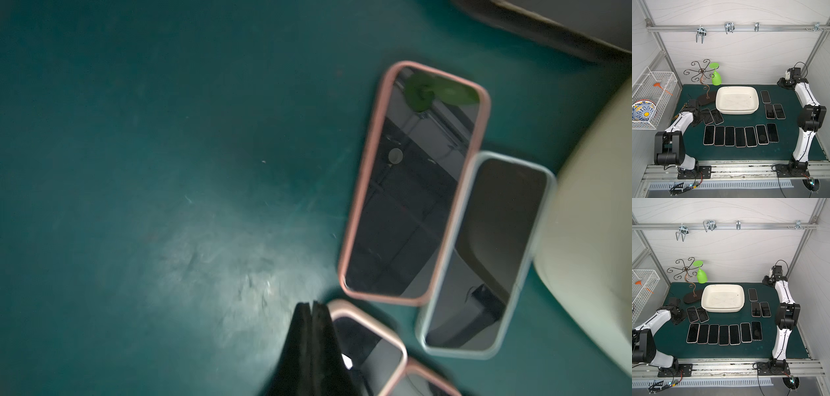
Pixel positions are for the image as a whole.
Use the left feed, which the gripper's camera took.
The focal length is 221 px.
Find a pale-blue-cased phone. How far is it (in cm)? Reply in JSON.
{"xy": [485, 253], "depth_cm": 16.9}
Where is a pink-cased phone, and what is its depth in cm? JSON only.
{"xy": [410, 185], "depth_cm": 15.5}
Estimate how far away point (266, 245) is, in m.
0.149
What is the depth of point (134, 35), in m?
0.122
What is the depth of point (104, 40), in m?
0.120
